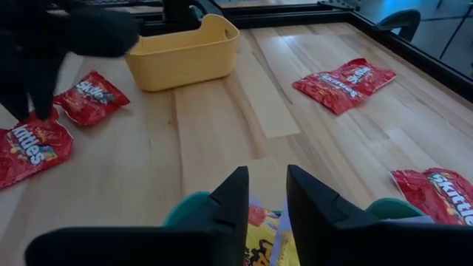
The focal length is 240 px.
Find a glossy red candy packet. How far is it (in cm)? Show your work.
Location: (94, 98)
Edge pixels: (68, 116), (112, 85)
Span in pixels = √((112 − 68)² + (116 − 85)²) = 54 px
Physical span ≈ 5.9 cm
Distance from the camera = focal length × physical span ÷ span in pixels = 240 × 5.9 ÷ 54 = 26.2 cm
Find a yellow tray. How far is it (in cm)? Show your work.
Location: (176, 59)
Edge pixels: (131, 73), (237, 37)
Span in pixels = √((237 − 131)² + (73 − 37)²) = 112 px
Physical span ≈ 13.9 cm
Distance from the camera = focal length × physical span ÷ span in pixels = 240 × 13.9 ÷ 112 = 29.8 cm
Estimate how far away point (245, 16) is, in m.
0.49
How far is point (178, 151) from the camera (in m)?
0.25
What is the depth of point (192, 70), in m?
0.31
